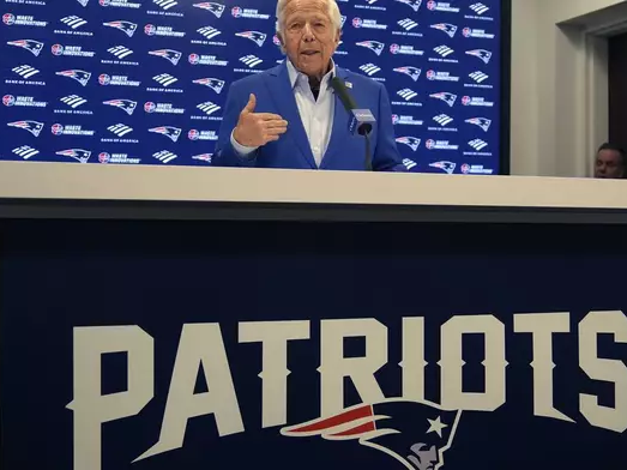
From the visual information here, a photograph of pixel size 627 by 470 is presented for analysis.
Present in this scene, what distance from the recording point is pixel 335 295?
1274 mm

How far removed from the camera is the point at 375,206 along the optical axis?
51.1 inches

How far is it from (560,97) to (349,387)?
138 inches

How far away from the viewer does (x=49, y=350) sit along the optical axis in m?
1.15

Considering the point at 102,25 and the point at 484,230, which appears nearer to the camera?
the point at 484,230

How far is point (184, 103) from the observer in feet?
12.3

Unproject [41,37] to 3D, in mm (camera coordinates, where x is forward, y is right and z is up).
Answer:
(3538, -1126, 817)

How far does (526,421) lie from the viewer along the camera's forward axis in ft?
4.47

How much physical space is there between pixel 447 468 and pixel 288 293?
14.8 inches

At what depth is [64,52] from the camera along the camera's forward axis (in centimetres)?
358

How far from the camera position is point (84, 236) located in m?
1.18

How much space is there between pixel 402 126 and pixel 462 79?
0.39m

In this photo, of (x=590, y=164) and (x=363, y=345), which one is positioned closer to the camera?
(x=363, y=345)

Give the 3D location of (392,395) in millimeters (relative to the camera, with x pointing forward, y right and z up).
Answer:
(1295, 121, -245)

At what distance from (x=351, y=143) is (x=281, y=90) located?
211 millimetres

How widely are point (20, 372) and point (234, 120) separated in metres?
0.81

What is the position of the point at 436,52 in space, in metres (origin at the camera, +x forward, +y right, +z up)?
(4.09, 0.60, 0.89)

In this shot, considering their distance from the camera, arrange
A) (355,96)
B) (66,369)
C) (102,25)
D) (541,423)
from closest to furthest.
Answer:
(66,369), (541,423), (355,96), (102,25)

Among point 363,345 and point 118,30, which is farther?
point 118,30

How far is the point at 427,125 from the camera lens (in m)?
4.10

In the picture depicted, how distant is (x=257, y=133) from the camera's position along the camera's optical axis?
1.47 metres

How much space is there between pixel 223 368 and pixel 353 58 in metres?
2.96

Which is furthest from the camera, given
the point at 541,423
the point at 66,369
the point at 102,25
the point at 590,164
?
the point at 590,164
